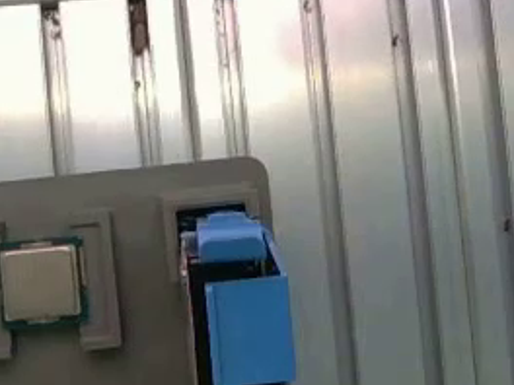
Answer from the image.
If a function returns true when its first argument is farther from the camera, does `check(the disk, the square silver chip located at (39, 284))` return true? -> No
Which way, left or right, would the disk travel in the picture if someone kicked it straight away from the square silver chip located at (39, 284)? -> Right
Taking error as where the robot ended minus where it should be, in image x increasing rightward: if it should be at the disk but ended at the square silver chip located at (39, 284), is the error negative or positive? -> Negative
